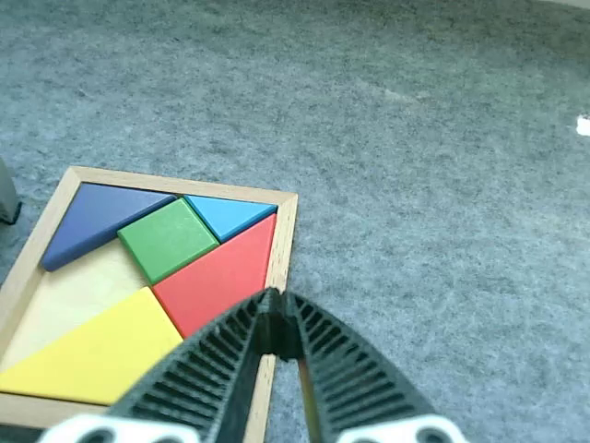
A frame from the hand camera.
Toward the yellow triangle at pixel (95, 362): must the light blue triangle at pixel (228, 217) shift left or right in the frame? -> left
Please say whether the green square is narrow enough for gripper fingers that open to 0.053 m. -> yes
Taking the square wooden tray at pixel (19, 410) as the fixed target, in which direction, right or left, must the light blue triangle at pixel (228, 217) travel within the frame? -> left
How do I get the green square at pixel (164, 240) to the location of the red triangle at pixel (226, 276)? Answer in camera directions: left/right, up/down, forward/back. Answer in meters. -> 0.030 m right, 0.016 m down, 0.007 m back
As seen in the frame, should the red triangle at pixel (226, 276) be carried up or down to reach the square wooden tray at pixel (19, 410)? -> down
